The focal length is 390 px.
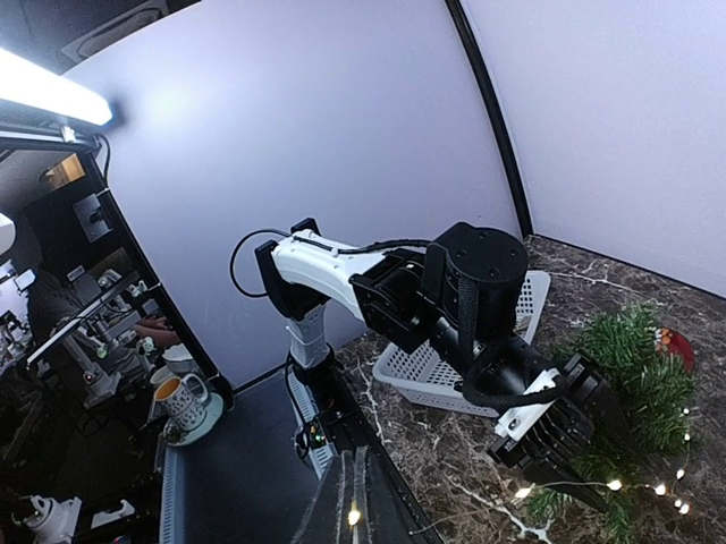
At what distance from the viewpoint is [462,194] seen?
106.4 cm

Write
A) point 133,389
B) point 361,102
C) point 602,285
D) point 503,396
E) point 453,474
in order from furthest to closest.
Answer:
point 133,389, point 361,102, point 602,285, point 453,474, point 503,396

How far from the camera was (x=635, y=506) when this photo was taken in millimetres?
352

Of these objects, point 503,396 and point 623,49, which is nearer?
point 503,396

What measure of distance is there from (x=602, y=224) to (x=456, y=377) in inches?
21.83

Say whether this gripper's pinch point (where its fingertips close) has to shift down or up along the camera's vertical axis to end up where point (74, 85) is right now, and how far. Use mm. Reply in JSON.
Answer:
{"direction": "up", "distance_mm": 355}

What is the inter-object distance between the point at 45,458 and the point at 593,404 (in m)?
3.85

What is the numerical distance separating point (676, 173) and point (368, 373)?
79.7 cm

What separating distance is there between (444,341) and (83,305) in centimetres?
91.7

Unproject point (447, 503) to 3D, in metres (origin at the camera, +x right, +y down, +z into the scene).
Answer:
(0.141, 0.343, 0.496)

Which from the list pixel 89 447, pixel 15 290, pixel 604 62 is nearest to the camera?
pixel 604 62

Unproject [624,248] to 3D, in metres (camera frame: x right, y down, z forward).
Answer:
(0.674, -0.060, 0.802)

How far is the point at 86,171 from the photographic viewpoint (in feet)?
2.32

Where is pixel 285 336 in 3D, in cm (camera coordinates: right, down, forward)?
(-17.6, 16.6, 100.3)

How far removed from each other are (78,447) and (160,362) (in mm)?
2289

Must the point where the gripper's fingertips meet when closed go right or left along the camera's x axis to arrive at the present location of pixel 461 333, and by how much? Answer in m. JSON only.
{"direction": "right", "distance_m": 0.079}

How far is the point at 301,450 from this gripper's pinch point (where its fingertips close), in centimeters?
68.8

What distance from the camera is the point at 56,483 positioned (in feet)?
6.63

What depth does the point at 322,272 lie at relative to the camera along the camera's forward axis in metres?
0.42

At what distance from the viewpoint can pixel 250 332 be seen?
966mm

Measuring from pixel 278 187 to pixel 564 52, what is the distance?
740mm

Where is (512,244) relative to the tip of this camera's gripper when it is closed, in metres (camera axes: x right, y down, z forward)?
(0.112, -0.072, 0.165)

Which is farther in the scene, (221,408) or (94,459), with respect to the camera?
(94,459)

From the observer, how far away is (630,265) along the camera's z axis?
772 millimetres

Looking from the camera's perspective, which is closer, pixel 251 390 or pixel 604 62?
pixel 604 62

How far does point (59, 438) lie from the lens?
2607 mm

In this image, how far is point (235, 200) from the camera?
33.97 inches
